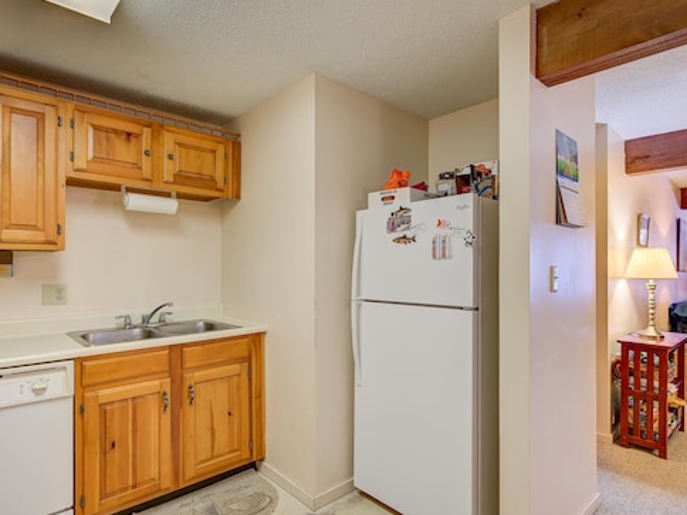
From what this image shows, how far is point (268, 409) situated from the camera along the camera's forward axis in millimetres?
2588

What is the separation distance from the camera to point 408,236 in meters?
2.08

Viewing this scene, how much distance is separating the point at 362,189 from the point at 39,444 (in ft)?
6.77

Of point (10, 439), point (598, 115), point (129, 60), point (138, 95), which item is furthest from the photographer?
point (598, 115)

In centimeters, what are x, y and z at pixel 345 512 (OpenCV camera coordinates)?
(1, 137, 218)

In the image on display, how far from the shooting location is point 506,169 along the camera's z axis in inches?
70.6

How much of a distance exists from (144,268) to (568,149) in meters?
2.56

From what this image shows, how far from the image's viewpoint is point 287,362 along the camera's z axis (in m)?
2.45

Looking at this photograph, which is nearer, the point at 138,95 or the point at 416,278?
the point at 416,278

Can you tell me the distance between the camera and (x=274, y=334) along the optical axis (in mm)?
2542

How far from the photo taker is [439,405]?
1937 mm

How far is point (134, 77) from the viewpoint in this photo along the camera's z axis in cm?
230

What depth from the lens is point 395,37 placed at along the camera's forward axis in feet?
6.41

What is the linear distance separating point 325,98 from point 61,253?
1.79 meters

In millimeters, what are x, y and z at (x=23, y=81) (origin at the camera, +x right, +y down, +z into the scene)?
(-1586, -869, 2025)

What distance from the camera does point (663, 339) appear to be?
3.17 metres

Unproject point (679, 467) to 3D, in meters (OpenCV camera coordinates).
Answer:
(2.16, 1.36, 2.73)

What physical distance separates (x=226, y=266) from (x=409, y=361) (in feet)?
5.21

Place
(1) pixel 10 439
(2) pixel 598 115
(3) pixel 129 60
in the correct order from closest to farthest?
(1) pixel 10 439 < (3) pixel 129 60 < (2) pixel 598 115

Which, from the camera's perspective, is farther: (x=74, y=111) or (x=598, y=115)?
(x=598, y=115)

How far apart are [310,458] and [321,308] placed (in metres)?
0.83

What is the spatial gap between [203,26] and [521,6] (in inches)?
52.6

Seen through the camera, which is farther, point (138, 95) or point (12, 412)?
point (138, 95)
